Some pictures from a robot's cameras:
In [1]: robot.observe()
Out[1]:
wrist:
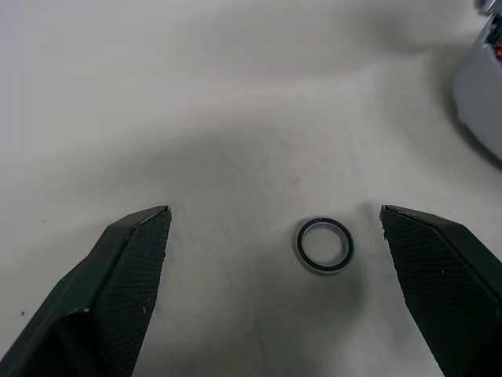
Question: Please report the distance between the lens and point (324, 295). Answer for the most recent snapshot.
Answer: 9.9 cm

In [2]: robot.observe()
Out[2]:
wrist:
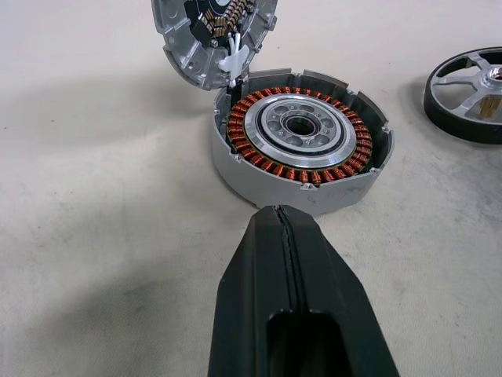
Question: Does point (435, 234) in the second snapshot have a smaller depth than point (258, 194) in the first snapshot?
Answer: no

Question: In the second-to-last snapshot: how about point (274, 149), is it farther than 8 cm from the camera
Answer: yes

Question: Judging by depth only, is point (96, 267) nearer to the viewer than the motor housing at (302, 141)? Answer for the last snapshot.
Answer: yes

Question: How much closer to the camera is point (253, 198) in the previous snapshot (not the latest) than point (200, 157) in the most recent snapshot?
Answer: 5.7 cm

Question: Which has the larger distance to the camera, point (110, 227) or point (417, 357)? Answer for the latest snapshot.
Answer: point (110, 227)

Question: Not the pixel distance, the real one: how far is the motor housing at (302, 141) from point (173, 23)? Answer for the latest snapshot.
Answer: 7.7 cm

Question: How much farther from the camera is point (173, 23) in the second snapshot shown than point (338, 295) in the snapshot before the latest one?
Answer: 2.2 cm

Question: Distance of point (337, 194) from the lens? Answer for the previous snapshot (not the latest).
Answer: 11.7 cm

